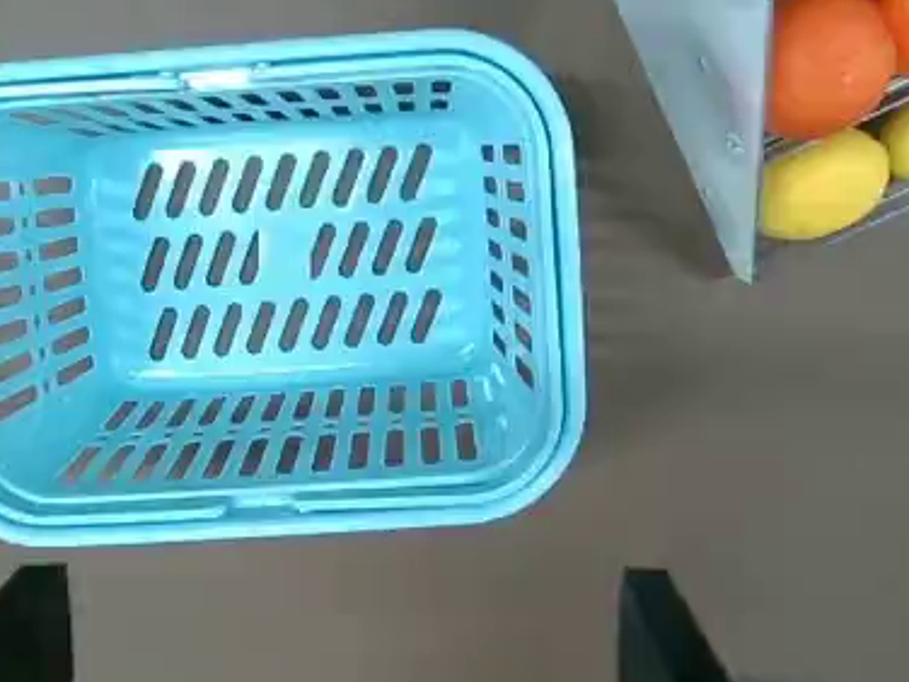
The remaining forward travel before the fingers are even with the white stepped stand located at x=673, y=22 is 36.8 cm.
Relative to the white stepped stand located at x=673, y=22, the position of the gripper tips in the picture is lower.
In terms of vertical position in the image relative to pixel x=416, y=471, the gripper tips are further down.
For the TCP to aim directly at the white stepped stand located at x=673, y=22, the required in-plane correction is 14.8 cm to the right and 14.3 cm up.
